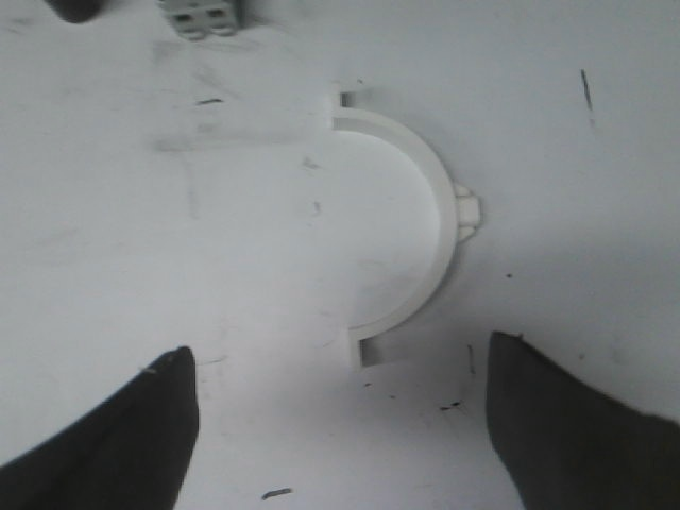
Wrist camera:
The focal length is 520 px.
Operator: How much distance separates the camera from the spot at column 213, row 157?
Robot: It's roughly 292mm from the lens.
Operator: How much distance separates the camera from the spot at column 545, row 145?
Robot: It's roughly 290mm from the lens.
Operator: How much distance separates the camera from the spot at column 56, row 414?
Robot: It's roughly 274mm from the lens.
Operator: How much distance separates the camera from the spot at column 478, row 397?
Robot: It's roughly 273mm from the lens.
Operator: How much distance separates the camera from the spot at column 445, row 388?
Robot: It's roughly 274mm from the lens.
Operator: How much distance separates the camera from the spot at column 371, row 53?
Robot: It's roughly 300mm from the lens.
